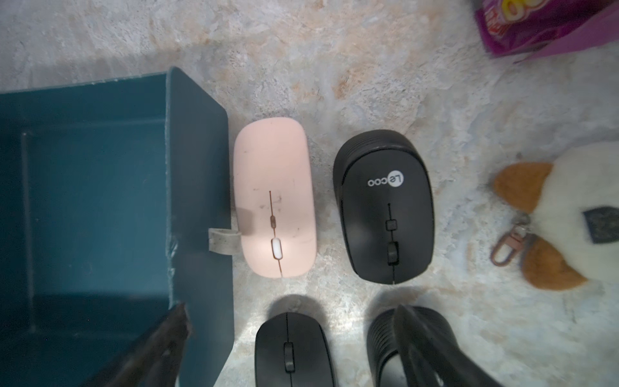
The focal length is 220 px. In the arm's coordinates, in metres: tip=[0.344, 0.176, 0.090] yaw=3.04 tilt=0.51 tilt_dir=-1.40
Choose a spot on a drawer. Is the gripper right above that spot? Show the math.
Drawer: at (94, 201)
Where the gripper would land: (309, 270)
Offset right in the image ≈ -0.195 m
Offset up in the image ≈ 0.045 m
Image right, in the arm's axes = (cos(yaw), sin(yaw)) = (cos(3.04), sin(3.04)) = (-0.995, 0.101)
Image up, in the arm's axes = (-sin(yaw), cos(yaw)) = (-0.101, -0.995)
Move = offset right × image right + offset up × image up = -0.195 × (-0.995, 0.101) + 0.045 × (-0.101, -0.995) = (0.189, -0.064) m
New position = tip + move = (0.344, 0.176) + (0.189, -0.064) = (0.533, 0.112) m
Distance to move = √(0.189² + (-0.064)²) = 0.200 m
Lined up (within 0.02 m)? 0.200 ≥ 0.02, so no
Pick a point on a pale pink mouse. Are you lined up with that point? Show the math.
Pale pink mouse: at (274, 201)
Where the gripper would land: (309, 270)
Offset right in the image ≈ -0.024 m
Offset up in the image ≈ 0.047 m
Image right, in the arm's axes = (cos(yaw), sin(yaw)) = (cos(3.04), sin(3.04)) = (-0.995, 0.101)
Image up, in the arm's axes = (-sin(yaw), cos(yaw)) = (-0.101, -0.995)
Move = offset right × image right + offset up × image up = -0.024 × (-0.995, 0.101) + 0.047 × (-0.101, -0.995) = (0.019, -0.049) m
New position = tip + move = (0.344, 0.176) + (0.019, -0.049) = (0.363, 0.127) m
Distance to move = √(0.019² + (-0.049)²) = 0.053 m
Lined up (within 0.02 m)? 0.053 ≥ 0.02, so no
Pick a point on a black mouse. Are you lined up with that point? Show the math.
Black mouse: at (385, 207)
Where the gripper would land: (309, 270)
Offset right in the image ≈ 0.049 m
Offset up in the image ≈ 0.044 m
Image right, in the arm's axes = (cos(yaw), sin(yaw)) = (cos(3.04), sin(3.04)) = (-0.995, 0.101)
Image up, in the arm's axes = (-sin(yaw), cos(yaw)) = (-0.101, -0.995)
Move = offset right × image right + offset up × image up = 0.049 × (-0.995, 0.101) + 0.044 × (-0.101, -0.995) = (-0.053, -0.039) m
New position = tip + move = (0.344, 0.176) + (-0.053, -0.039) = (0.291, 0.137) m
Distance to move = √((-0.053)² + (-0.039)²) = 0.066 m
Lined up (within 0.02 m)? 0.066 ≥ 0.02, so no
